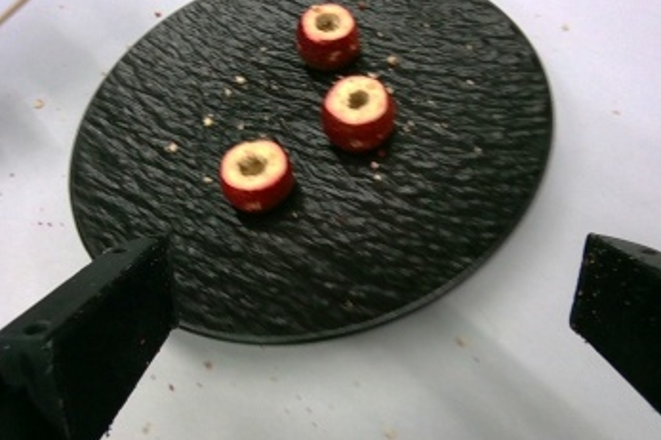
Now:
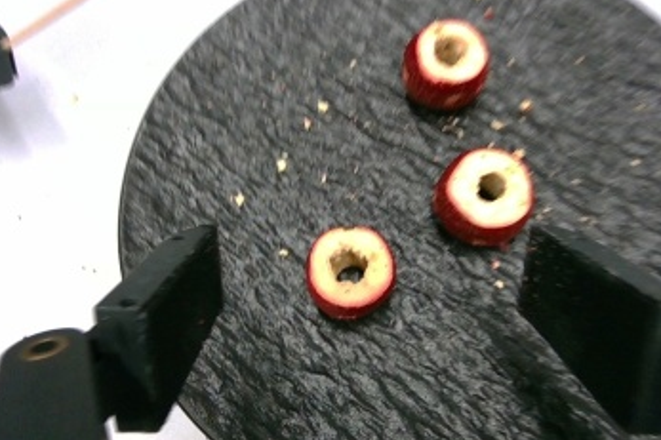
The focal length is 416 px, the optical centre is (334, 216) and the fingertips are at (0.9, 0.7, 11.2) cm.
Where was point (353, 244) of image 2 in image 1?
[255, 150]
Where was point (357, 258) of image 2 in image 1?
[260, 161]
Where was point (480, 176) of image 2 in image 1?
[349, 93]
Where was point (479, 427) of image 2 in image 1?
[365, 273]
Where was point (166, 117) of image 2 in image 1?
[113, 94]
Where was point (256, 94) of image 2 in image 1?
[187, 76]
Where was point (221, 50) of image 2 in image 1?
[159, 47]
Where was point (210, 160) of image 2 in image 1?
[149, 123]
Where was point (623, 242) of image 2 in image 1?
[468, 134]
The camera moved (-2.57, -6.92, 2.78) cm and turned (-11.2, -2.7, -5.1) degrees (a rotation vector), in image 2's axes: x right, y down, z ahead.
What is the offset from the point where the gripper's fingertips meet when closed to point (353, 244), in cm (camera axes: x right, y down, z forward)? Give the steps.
Same point in image 1: (255, 150)
Lens distortion: small
With the camera's turn undone = (255, 150) rotated by (11.2, 2.7, 5.1) degrees = (282, 57)
Shift in y = 57 - 244 = -187 px
Pixels from centre = 57 - 216 = -159 px
Depth = (focal length * move down - pixels from centre * move ahead) / shift = (416 * (-6.92) - (-159) * 2.78) / (-187) = (-2878.72 - (-442.02)) / (-187) = -2436.7 / (-187) = 13.0 cm
Right of the camera = (x - centre x) * depth / focal length = (353 - 334) * 13.0 / 416 = 0.6 cm
Down from the camera = (y - centre y) * depth / focal length = (244 - 216) * 13.0 / 416 = 0.9 cm
Offset = (right, down, depth) - fingertips = (0.6, 0.9, 13.0) - (0.9, 0.7, 11.2) = (-0.3, 0.2, 1.8) cm
If I closed now, would that point be between the fingertips? no
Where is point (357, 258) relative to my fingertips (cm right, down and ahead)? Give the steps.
Same point in image 1: (260, 161)
Lens distortion: small
With the camera's turn undone = (260, 161) rotated by (11.2, 2.7, 5.1) degrees = (286, 70)
Shift in y = 70 - 258 = -188 px
Pixels from centre = 70 - 216 = -146 px
Depth = (focal length * move down - pixels from centre * move ahead) / shift = (416 * (-6.92) - (-146) * 2.78) / (-188) = (-2878.72 - (-405.88)) / (-188) = -2472.84 / (-188) = 13.2 cm
Right of the camera = (x - centre x) * depth / focal length = (357 - 334) * 13.2 / 416 = 0.7 cm
Down from the camera = (y - centre y) * depth / focal length = (258 - 216) * 13.2 / 416 = 1.3 cm
Offset = (right, down, depth) - fingertips = (0.7, 1.3, 13.2) - (0.9, 0.7, 11.2) = (-0.2, 0.6, 2.0) cm
If I closed now, would that point be between the fingertips? no
